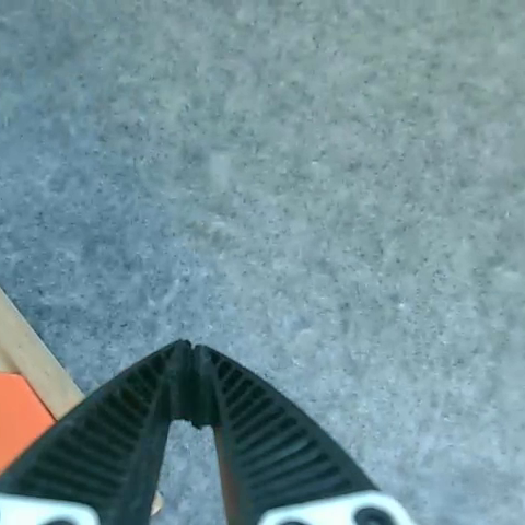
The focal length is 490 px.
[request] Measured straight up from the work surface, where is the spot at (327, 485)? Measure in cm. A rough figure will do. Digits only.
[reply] 9
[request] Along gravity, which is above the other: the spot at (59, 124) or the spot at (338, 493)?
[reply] spot at (338, 493)
